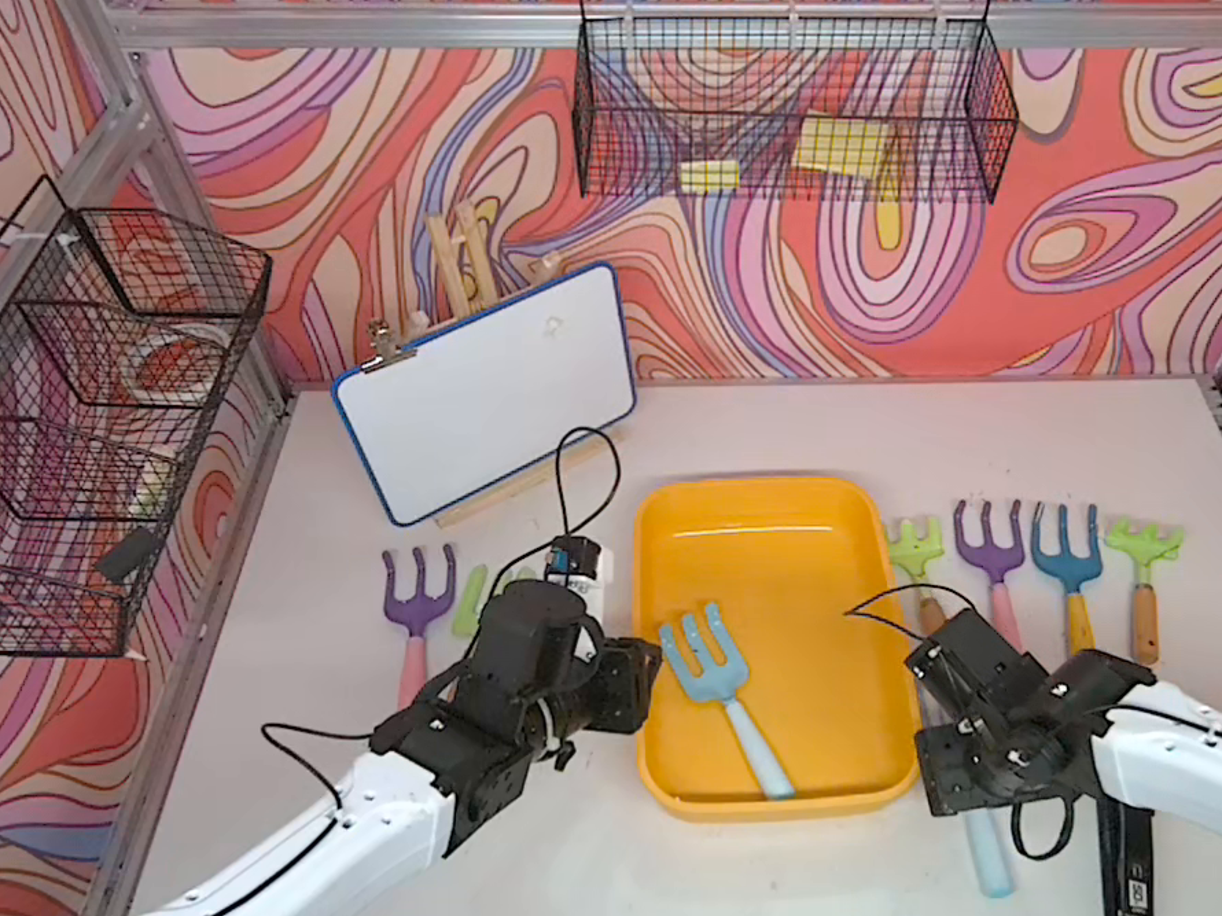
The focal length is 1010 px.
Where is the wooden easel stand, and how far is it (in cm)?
(460, 272), 92.8 cm
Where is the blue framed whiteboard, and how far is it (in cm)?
(452, 414), 93.3 cm
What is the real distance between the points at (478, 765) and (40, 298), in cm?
53.8
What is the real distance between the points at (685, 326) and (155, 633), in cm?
65.8
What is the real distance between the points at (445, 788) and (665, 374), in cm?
75.2
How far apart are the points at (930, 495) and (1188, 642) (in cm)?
29.7
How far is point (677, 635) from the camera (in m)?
0.988
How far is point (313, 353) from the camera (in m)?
1.230
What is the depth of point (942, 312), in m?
1.200
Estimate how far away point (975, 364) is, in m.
1.250
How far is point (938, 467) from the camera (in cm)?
114.0
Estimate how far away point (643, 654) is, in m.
0.778
